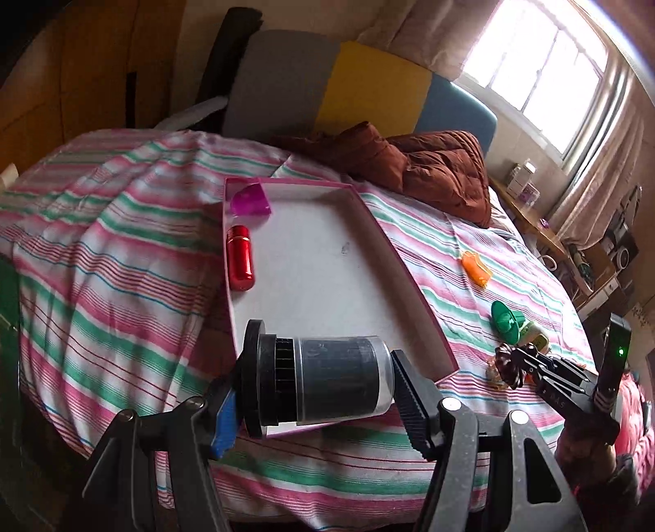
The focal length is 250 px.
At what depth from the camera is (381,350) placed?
10.6 centimetres

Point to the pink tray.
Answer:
(414, 295)

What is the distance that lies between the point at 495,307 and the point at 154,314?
0.441 meters

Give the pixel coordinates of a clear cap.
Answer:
[324,385]

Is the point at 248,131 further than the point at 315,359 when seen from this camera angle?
Yes

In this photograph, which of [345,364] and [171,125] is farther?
[171,125]

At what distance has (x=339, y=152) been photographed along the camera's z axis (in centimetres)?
41.8

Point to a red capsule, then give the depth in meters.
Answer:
(240,258), 0.223 meters

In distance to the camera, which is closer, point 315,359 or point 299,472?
point 315,359

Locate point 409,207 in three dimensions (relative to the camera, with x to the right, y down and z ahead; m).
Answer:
(0.168, -0.150, 0.448)

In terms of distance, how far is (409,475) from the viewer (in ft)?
0.521

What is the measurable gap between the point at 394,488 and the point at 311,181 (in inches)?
14.69

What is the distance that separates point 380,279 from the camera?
0.287 meters

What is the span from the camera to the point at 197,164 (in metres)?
0.340

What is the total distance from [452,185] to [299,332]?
0.472m

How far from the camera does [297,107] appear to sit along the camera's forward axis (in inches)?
31.16

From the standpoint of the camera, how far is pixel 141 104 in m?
0.710

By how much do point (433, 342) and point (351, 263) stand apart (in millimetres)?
128

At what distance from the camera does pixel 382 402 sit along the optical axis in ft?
0.317

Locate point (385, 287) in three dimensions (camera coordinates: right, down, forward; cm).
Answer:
(7.2, 0.2, 28.1)
